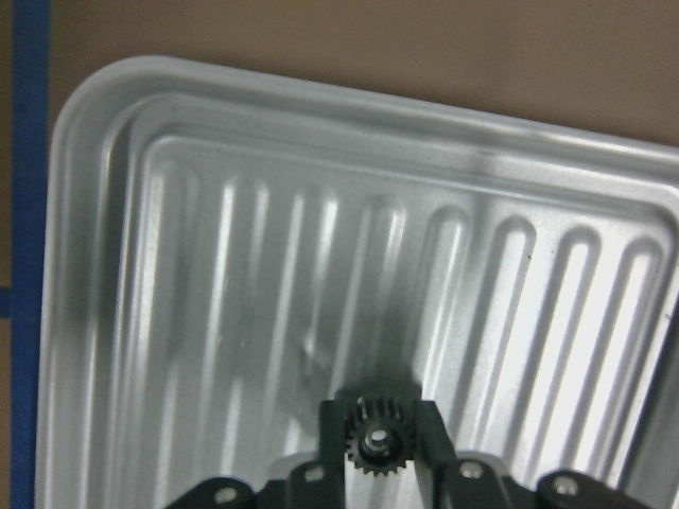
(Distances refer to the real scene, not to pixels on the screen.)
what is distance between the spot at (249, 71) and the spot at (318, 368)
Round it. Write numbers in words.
nine centimetres
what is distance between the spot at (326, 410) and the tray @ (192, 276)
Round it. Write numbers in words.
six centimetres
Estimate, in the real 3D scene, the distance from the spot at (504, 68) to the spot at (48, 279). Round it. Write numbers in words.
fourteen centimetres
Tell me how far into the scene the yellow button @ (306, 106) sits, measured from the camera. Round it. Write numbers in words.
not in this picture
